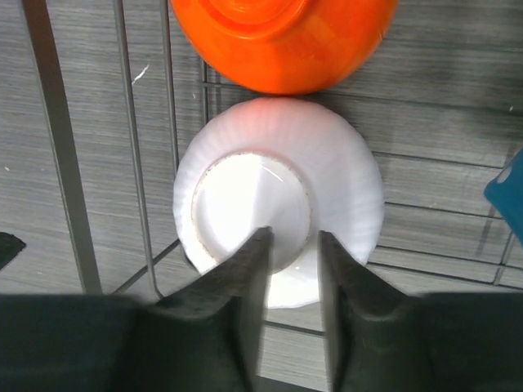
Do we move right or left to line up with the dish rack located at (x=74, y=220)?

left

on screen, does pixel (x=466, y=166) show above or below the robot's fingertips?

above

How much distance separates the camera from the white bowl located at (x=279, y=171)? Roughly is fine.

0.14 metres

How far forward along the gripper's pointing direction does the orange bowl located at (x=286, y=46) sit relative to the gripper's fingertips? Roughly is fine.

0.06 metres

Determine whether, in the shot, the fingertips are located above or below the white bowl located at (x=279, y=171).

below

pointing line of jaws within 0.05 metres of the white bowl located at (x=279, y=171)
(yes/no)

yes

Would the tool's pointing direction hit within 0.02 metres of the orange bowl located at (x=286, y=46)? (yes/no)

no

